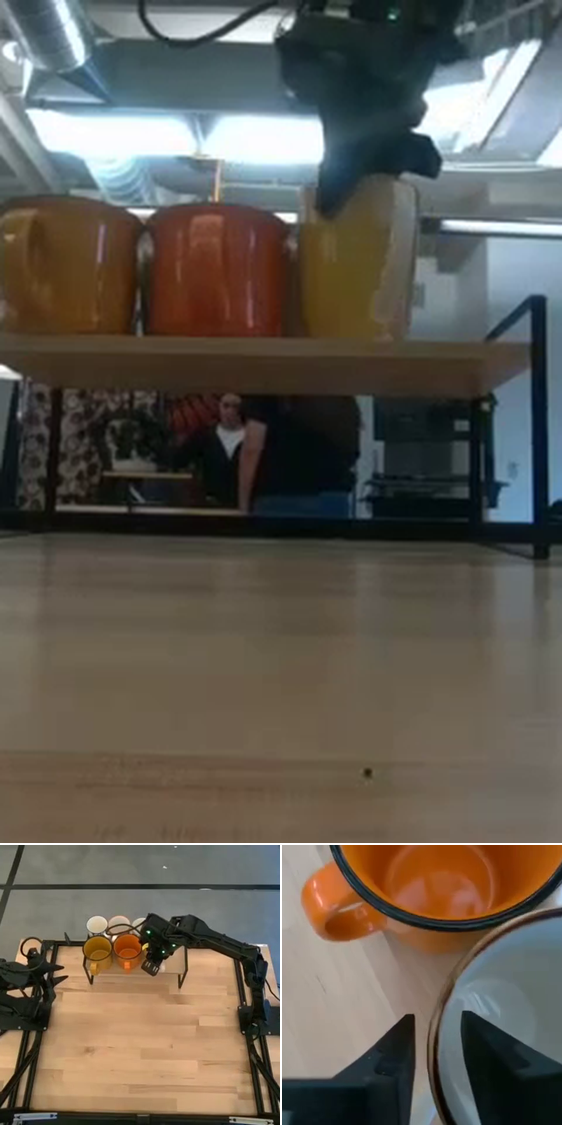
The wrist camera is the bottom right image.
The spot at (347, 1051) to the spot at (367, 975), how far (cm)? Estimated: 10.7cm.
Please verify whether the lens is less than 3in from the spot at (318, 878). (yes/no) no
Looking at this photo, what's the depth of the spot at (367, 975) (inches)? That's 13.6in.
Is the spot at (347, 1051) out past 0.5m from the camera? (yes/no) no
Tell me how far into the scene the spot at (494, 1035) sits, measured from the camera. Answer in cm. Estimated at 8.3cm.
